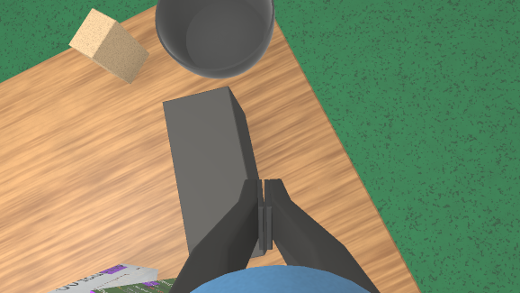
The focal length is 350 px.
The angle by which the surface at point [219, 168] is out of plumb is 90°.
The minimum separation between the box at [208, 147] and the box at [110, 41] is 10.0 centimeters.
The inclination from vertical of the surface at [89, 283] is 0°.
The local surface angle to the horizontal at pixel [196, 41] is 0°.
